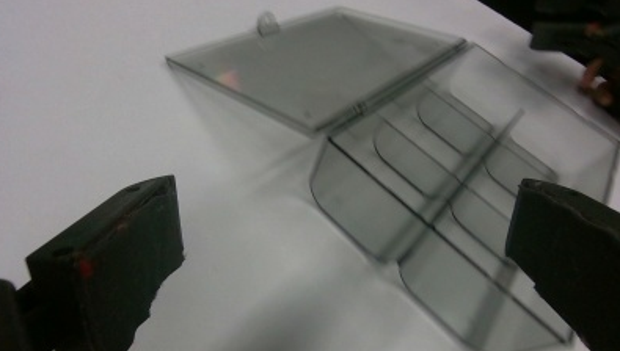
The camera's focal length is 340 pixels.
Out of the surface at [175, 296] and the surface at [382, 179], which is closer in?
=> The surface at [175, 296].
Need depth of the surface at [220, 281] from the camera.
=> 14.8 centimetres.
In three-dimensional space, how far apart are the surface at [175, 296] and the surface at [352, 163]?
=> 9.3 centimetres.
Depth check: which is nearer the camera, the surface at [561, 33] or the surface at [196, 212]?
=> The surface at [196, 212].
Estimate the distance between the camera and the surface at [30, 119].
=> 17.1 centimetres.
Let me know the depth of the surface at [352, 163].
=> 15.0 centimetres.
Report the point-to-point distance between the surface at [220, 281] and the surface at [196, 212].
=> 3.6 centimetres.
